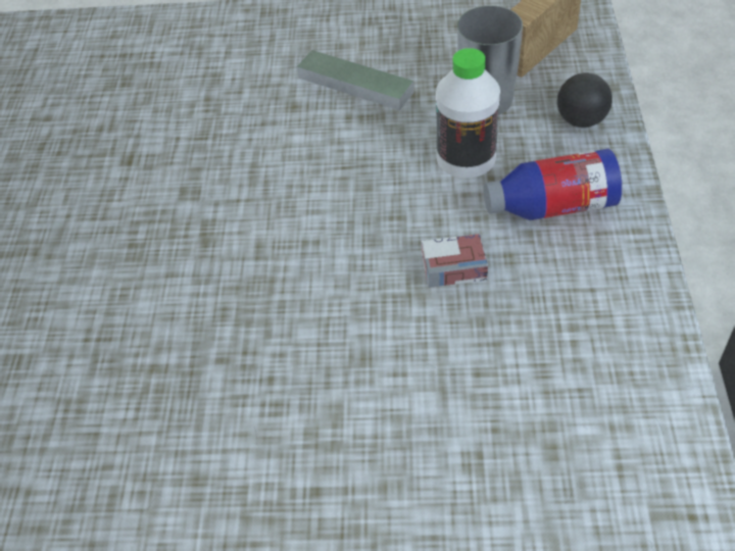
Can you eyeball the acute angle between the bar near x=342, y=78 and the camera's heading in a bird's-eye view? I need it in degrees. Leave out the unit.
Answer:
56
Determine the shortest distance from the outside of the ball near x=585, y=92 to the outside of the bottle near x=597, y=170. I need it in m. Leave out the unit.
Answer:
0.06
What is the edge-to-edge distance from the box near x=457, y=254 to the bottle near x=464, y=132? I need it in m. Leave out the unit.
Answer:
0.09
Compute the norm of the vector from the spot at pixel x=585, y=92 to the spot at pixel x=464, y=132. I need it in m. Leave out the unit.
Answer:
0.14
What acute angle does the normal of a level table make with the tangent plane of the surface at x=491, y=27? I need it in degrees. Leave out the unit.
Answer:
2
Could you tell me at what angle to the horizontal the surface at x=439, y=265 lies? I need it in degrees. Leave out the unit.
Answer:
1
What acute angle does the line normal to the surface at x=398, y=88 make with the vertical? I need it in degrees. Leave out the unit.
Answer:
1
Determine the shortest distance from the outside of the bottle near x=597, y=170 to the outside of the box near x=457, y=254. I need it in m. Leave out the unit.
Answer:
0.03
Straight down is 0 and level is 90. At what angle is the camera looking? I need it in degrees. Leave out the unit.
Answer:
39
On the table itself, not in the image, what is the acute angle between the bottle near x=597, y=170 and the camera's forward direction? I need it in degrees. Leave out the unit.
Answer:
85
